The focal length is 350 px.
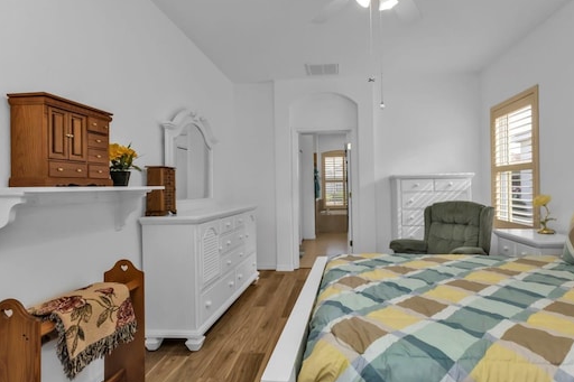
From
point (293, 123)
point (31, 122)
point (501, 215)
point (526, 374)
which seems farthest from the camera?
point (293, 123)

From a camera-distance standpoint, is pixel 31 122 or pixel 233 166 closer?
pixel 31 122

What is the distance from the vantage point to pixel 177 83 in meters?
3.39

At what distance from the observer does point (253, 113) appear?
510 cm

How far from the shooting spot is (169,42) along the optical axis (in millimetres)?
3220

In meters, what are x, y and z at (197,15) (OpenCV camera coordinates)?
(-0.78, -1.54, 3.13)

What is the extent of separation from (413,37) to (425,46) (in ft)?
1.04

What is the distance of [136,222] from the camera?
2.68 meters

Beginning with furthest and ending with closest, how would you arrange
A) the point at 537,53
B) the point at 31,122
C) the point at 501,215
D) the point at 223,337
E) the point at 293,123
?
1. the point at 293,123
2. the point at 501,215
3. the point at 537,53
4. the point at 223,337
5. the point at 31,122

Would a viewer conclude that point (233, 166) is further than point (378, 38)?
Yes

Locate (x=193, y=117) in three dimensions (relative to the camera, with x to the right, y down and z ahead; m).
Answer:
(-0.94, -0.74, 3.58)

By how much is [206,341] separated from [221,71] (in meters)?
3.28

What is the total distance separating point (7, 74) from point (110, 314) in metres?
1.23

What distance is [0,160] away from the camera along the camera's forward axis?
161 cm

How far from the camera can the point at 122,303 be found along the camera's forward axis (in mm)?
1921

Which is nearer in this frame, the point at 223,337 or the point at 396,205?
the point at 223,337

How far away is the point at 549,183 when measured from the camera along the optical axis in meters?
3.19

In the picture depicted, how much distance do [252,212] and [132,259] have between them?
183cm

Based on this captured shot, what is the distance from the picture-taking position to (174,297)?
2.67 metres

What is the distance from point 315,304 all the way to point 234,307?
195 cm

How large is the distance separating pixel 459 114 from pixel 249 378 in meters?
4.25

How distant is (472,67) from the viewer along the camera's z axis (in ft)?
14.7

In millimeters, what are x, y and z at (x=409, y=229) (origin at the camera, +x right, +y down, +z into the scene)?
(1586, 491, 4434)
